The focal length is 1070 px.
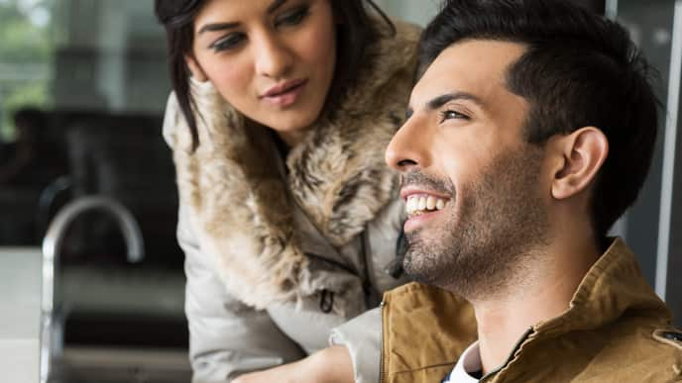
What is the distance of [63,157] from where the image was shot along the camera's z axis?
11.8ft

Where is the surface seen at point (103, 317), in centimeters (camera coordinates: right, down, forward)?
(-82, 43, 369)

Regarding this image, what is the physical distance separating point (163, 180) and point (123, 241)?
25cm

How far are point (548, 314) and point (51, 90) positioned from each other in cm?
264

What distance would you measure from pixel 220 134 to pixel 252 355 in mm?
361

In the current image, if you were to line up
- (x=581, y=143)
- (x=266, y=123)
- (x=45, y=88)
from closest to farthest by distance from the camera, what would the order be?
(x=581, y=143) → (x=266, y=123) → (x=45, y=88)

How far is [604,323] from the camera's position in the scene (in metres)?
1.15

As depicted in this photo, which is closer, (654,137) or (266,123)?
(654,137)

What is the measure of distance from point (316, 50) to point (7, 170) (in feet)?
7.65

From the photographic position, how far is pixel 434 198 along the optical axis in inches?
49.1

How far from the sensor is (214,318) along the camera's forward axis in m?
1.74

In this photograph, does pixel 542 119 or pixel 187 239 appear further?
pixel 187 239

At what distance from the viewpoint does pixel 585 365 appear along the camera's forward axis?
115 cm

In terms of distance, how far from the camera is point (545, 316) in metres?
1.21

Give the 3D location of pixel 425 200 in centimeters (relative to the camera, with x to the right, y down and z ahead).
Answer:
(10, 1, 125)

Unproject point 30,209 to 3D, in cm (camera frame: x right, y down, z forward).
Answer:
(-105, 6, 362)

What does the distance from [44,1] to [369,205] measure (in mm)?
2234

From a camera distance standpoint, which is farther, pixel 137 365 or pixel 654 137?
pixel 137 365

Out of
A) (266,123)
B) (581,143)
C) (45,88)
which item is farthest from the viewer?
(45,88)

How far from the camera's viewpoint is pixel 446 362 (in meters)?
1.37

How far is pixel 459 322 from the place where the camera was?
143cm

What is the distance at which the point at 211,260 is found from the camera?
5.56 feet

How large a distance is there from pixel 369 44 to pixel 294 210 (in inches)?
11.1
